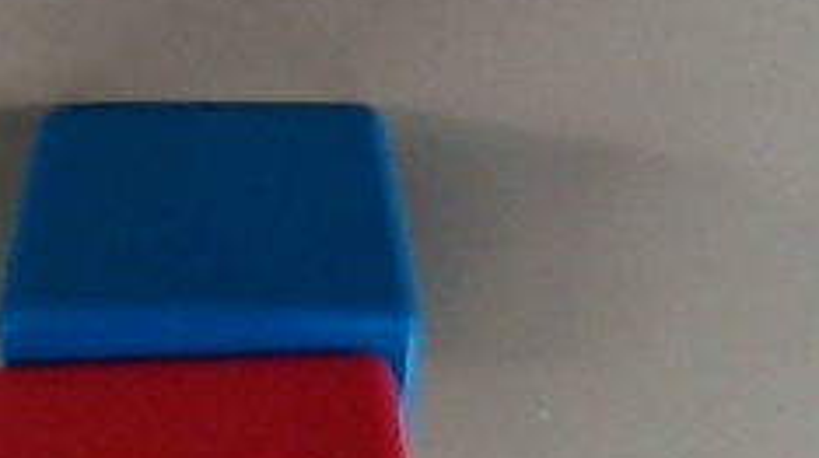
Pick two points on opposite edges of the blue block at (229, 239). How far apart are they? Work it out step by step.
True size ≈ 5.1 cm
Edge pixels: (14, 217), (410, 259)
Size in pixels = √((410 − 14)² + (259 − 217)²) = 398 px
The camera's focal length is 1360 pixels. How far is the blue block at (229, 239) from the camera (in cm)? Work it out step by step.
Distance from the camera = focal length × true size / size in pixels = 1360 × 5.1 / 398 = 17.4 cm
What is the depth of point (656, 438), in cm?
23.4
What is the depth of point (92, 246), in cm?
16.9
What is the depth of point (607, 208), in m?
0.207
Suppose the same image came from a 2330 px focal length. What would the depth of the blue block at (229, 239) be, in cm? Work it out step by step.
Distance from the camera = focal length × true size / size in pixels = 2330 × 5.1 / 398 = 29.9 cm
